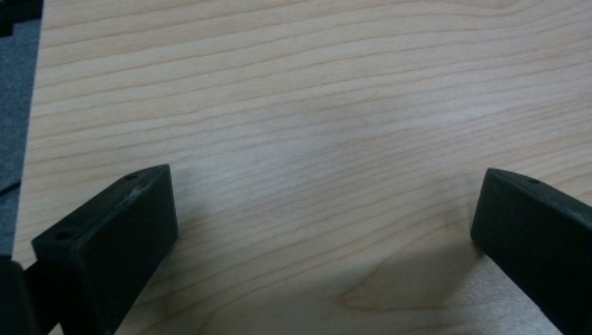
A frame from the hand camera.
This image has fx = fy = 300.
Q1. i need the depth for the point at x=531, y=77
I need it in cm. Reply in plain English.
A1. Approximately 12.0 cm.

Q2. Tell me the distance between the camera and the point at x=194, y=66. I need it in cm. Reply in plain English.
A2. Roughly 12.7 cm from the viewpoint.

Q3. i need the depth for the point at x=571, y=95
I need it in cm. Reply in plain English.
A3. I'd estimate 11.7 cm.

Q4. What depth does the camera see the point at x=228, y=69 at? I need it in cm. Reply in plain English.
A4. Looks like 12.6 cm.

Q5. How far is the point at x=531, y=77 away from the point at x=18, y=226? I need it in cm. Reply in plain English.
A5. Around 19.9 cm.

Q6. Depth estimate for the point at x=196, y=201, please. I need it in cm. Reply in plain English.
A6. 10.6 cm, roughly.

